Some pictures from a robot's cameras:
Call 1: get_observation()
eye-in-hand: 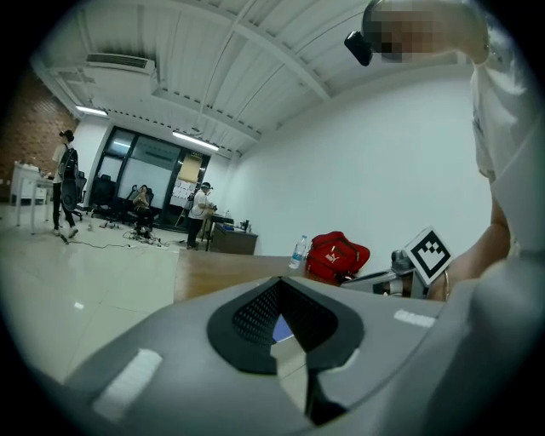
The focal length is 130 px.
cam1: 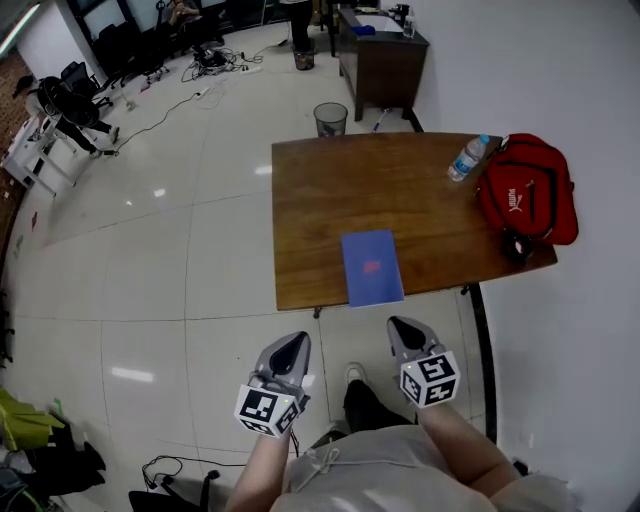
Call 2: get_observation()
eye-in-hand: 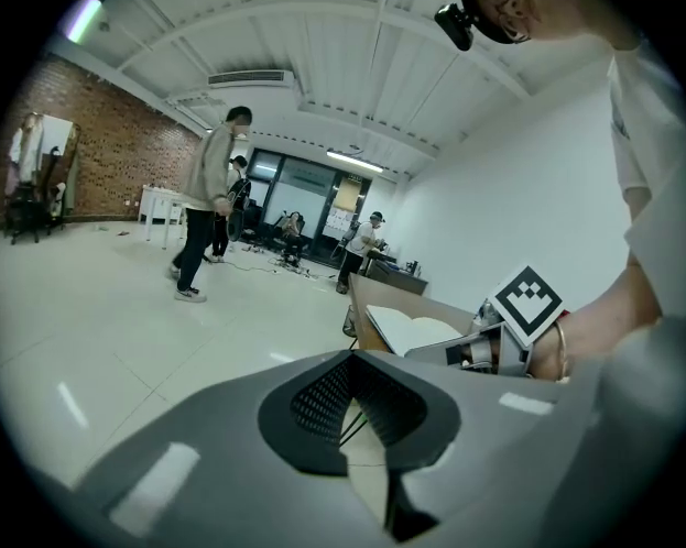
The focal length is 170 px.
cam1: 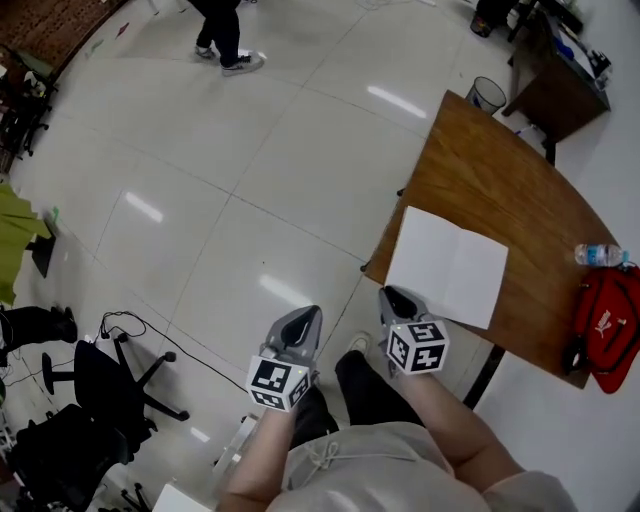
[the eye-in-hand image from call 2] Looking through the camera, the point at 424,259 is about 6.3 feet away.
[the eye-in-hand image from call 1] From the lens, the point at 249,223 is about 6.9 feet away.
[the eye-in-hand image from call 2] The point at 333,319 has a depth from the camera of 5.9 feet.
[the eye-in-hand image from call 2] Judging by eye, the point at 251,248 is 10.8 feet from the camera.
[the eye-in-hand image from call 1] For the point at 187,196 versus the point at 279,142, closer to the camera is the point at 279,142.
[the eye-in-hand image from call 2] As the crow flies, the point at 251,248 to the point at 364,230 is 7.9 feet.
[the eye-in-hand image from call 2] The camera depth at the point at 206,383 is 2.1 feet.
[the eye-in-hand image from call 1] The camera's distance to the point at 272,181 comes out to 6.0 feet.
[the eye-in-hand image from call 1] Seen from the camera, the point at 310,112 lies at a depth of 5.0 feet.
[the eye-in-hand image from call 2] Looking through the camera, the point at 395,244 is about 10.4 feet away.
